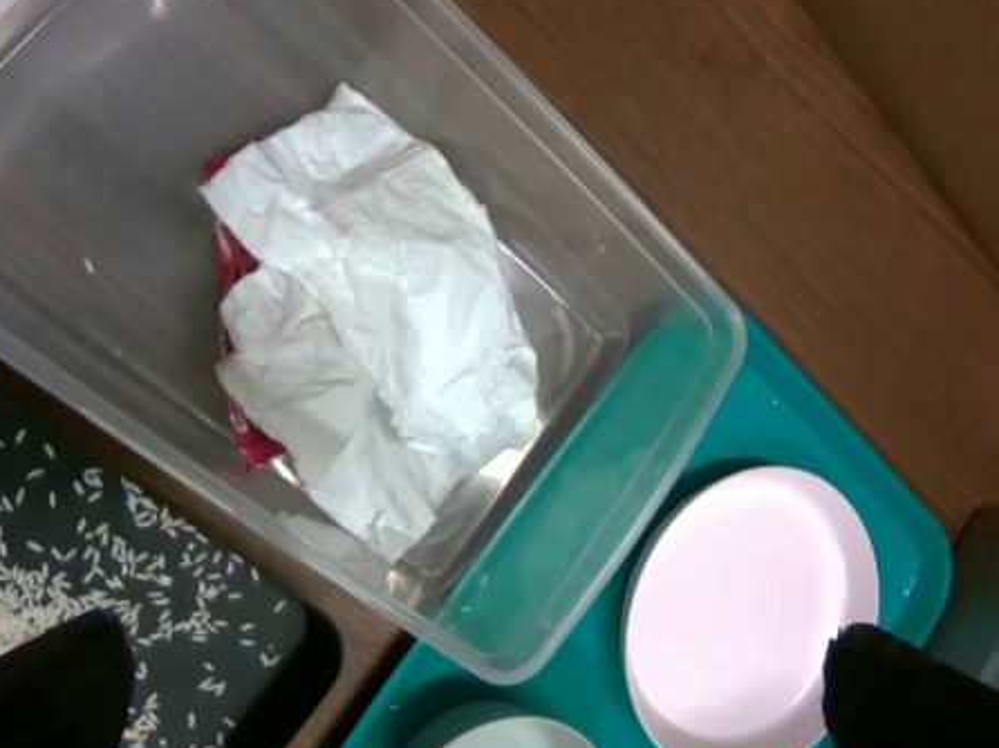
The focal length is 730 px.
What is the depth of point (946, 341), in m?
0.503
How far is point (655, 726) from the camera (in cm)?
41.1
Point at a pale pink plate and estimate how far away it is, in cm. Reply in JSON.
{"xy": [755, 578], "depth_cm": 44.4}
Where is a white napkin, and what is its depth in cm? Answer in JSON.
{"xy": [381, 372], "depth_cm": 30.6}
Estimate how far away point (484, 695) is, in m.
0.385
